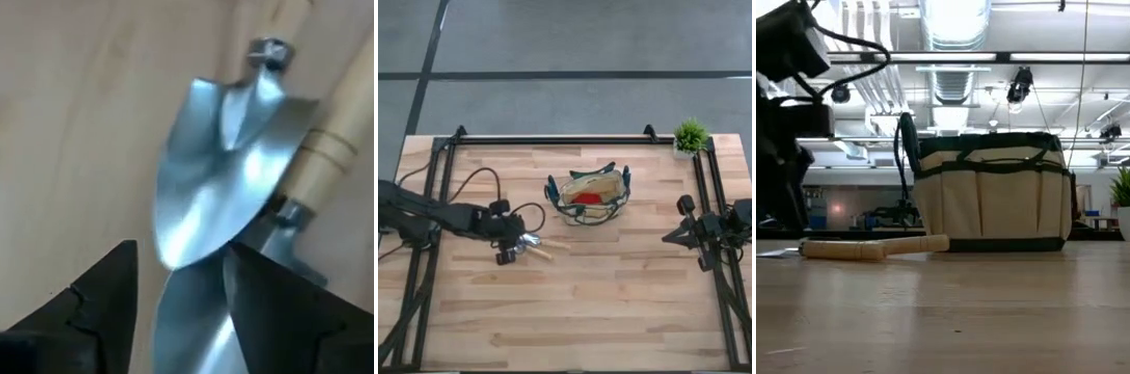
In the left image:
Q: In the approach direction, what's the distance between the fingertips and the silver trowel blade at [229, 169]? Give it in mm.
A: About 19 millimetres.
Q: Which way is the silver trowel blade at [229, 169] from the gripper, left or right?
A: Right, judging by the image.
